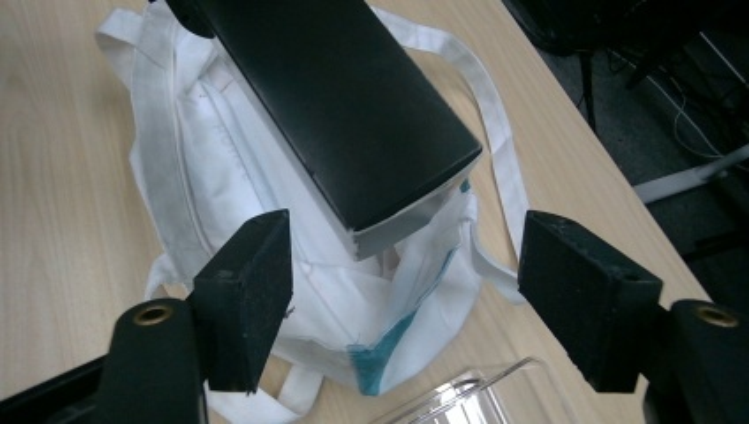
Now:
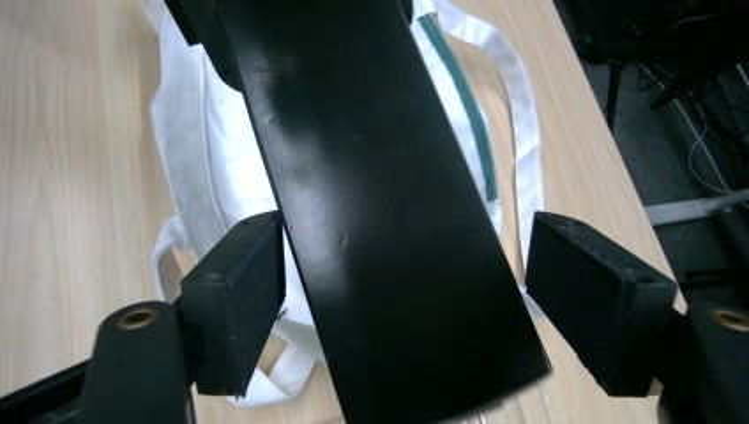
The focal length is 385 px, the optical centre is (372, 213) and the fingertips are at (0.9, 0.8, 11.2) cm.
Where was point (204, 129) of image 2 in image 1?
[183, 170]
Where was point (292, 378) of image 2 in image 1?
[300, 398]
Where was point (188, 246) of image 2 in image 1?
[178, 280]
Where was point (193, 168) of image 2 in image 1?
[176, 208]
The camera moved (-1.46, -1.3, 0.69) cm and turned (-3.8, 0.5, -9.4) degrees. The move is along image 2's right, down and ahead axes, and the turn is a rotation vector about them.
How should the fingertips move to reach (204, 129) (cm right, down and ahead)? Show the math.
Match in image 1: (183, 170)
Lens distortion: small
Without the rotation = (183, 170) rotated by (3.8, -0.5, 9.4) degrees = (188, 113)
Shift in x = 188 − 204 = -16 px
Pixels from centre = 188 − 372 = -184 px
Depth = (focal length × move right − pixels from centre × move ahead) / shift = (385 × (-1.46) − (-184) × 0.69) / (-16) = (-562.1 − (-126.96)) / (-16) = -435.14 / (-16) = 27.2 cm
Right of the camera = (x − centre x) × depth / focal length = (204 − 372) × 27.2 / 385 = -11.9 cm
Down from the camera = (y − centre y) × depth / focal length = (129 − 213) × 27.2 / 385 = -5.9 cm
Offset = (right, down, depth) − fingertips = (-11.9, -5.9, 27.2) − (0.9, 0.8, 11.2) = (-12.8, -6.7, 16.0) cm
Is that point where the fingertips would close? no
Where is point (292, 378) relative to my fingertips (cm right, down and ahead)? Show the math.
Match in image 1: (300, 398)
Lens distortion: small
Without the rotation = (300, 398) rotated by (3.8, -0.5, 9.4) degrees = (272, 354)
Shift in y = 354 − 378 = -24 px
Pixels from centre = 354 − 213 = 141 px
Depth = (focal length × move down − pixels from centre × move ahead) / shift = (385 × (-1.3) − 141 × 0.69) / (-24) = (-500.5 − 97.29) / (-24) = -597.79 / (-24) = 24.9 cm
Right of the camera = (x − centre x) × depth / focal length = (292 − 372) × 24.9 / 385 = -5.2 cm
Down from the camera = (y − centre y) × depth / focal length = (378 − 213) × 24.9 / 385 = 10.7 cm
Offset = (right, down, depth) − fingertips = (-5.2, 10.7, 24.9) − (0.9, 0.8, 11.2) = (-6.1, 9.9, 13.7) cm
Is that point where the fingertips would close? no
